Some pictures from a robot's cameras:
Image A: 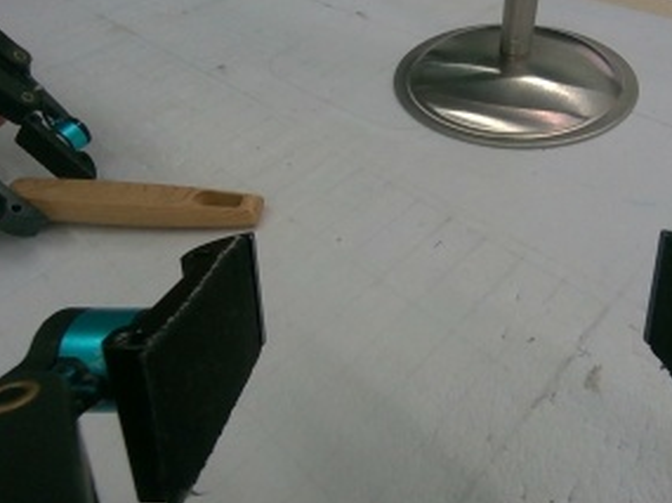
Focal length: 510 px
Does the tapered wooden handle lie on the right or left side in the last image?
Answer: Left.
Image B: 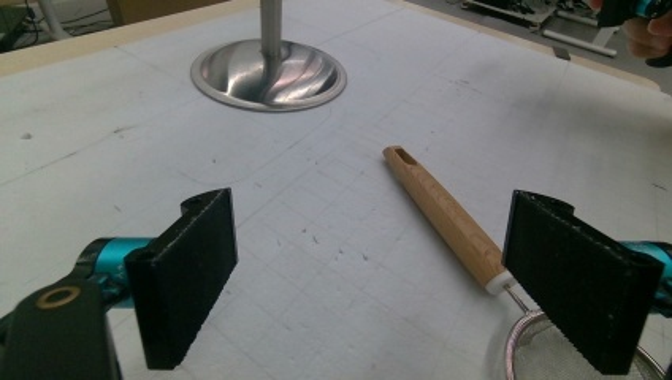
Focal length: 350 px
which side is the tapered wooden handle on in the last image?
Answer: Right.
